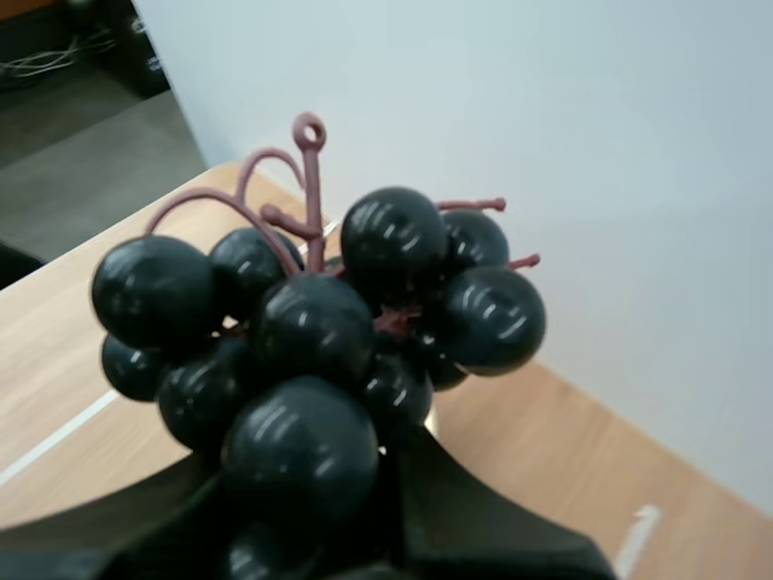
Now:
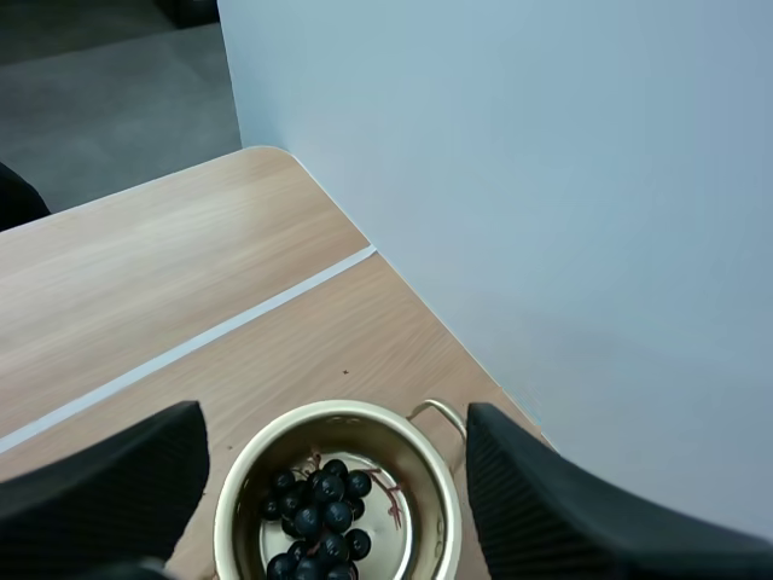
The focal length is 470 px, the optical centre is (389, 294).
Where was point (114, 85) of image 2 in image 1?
[96, 163]
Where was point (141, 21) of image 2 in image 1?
[109, 101]
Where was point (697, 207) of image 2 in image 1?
[533, 81]
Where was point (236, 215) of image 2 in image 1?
[211, 223]
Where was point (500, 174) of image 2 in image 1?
[401, 113]
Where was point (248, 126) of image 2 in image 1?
[210, 152]
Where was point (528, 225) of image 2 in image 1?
[434, 148]
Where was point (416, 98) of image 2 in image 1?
[323, 74]
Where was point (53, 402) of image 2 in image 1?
[84, 400]
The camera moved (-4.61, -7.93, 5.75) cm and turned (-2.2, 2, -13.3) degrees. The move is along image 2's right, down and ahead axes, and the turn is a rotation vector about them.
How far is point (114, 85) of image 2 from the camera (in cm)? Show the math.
Same point in image 1: (96, 163)
Lens distortion: small
Corrected for the turn = (96, 163) rotated by (2.2, -2, 13.3) degrees = (110, 72)
Parallax in y = 72 - 85 = -13 px
Pixels from centre = 72 - 294 = -222 px
Depth = (focal length * move down - pixels from centre * move ahead) / parallax = (470 * (-7.93) - (-222) * 5.75) / (-13) = (-3727.1 - (-1276.5)) / (-13) = -2450.6 / (-13) = 188.5 cm
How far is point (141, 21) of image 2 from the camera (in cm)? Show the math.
Same point in image 1: (109, 101)
Lens distortion: small
Corrected for the turn = (109, 101) rotated by (2.2, -2, 13.3) degrees = (137, 11)
Parallax in y = 11 - 21 = -10 px
Pixels from centre = 11 - 294 = -283 px
Depth = (focal length * move down - pixels from centre * move ahead) / parallax = (470 * (-7.93) - (-283) * 5.75) / (-10) = (-3727.1 - (-1627.25)) / (-10) = -2099.85 / (-10) = 210.0 cm
